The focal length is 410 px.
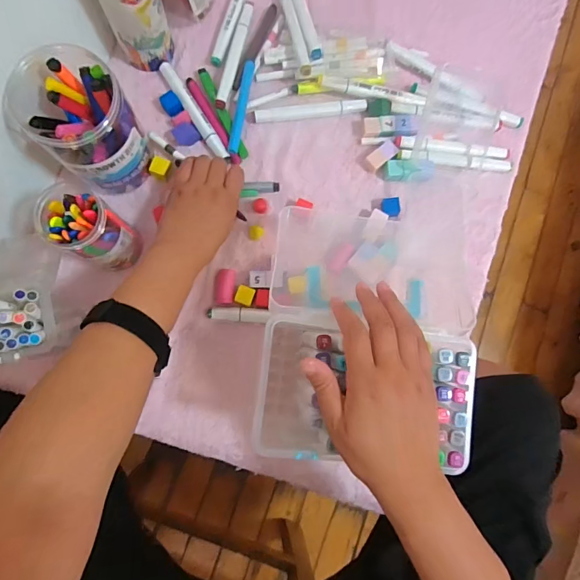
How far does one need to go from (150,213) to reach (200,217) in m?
0.100

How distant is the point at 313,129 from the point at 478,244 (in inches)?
10.22

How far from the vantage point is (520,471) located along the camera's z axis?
1.439ft

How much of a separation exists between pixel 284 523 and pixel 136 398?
0.731 metres

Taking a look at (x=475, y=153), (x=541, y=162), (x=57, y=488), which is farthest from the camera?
(x=541, y=162)

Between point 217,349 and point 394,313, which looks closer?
point 394,313

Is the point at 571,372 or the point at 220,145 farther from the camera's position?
the point at 571,372

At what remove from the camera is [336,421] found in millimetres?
312

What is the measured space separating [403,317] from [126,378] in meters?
0.228

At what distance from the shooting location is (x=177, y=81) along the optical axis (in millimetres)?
517

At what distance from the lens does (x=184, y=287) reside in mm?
395

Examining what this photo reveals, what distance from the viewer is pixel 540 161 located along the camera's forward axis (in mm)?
1080

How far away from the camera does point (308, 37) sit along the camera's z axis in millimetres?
515

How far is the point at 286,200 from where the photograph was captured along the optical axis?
51.7 centimetres

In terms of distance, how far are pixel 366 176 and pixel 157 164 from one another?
261mm

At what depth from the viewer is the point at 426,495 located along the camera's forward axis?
0.304 m

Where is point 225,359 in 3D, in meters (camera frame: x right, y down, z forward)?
(-0.078, 0.084, 0.496)

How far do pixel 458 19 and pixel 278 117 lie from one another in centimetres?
30.6

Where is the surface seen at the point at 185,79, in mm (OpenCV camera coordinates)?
(-133, -267, 521)

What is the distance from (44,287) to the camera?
14.84 inches

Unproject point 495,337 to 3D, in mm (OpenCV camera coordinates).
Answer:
(508, 116, 1013)

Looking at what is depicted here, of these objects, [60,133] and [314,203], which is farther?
[314,203]

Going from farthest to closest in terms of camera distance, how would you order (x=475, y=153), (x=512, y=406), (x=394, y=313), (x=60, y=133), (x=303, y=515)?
(x=303, y=515), (x=475, y=153), (x=512, y=406), (x=60, y=133), (x=394, y=313)
